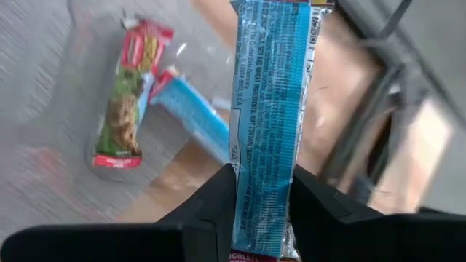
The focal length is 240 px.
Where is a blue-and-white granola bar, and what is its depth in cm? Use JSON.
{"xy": [265, 102], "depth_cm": 8.2}
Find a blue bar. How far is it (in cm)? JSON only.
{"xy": [191, 116], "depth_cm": 20.8}
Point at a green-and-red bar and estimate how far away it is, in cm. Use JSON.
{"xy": [125, 109], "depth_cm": 18.4}
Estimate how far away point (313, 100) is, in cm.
28.1
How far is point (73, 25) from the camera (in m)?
0.19
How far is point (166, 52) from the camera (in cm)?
21.4
